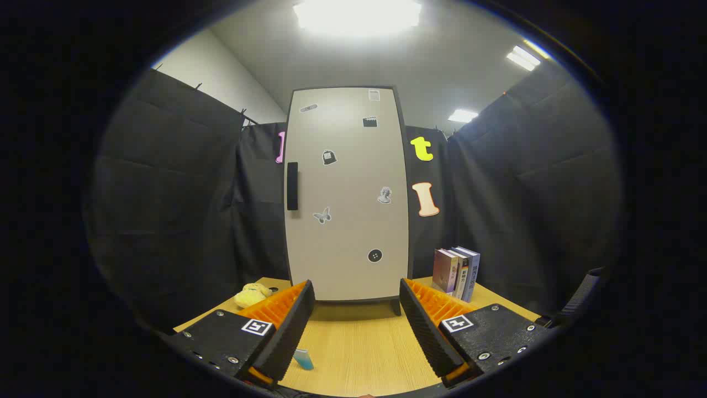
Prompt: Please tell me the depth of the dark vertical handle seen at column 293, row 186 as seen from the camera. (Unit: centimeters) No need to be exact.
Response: 49 centimeters.

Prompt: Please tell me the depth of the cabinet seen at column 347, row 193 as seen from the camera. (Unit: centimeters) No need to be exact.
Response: 50 centimeters.

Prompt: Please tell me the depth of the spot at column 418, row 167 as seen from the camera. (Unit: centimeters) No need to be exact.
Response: 132 centimeters.

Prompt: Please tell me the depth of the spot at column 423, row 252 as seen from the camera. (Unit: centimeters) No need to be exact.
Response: 124 centimeters.

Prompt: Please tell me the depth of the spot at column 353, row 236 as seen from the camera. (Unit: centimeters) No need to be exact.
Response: 50 centimeters.

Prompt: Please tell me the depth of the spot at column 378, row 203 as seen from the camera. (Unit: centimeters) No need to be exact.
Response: 50 centimeters.

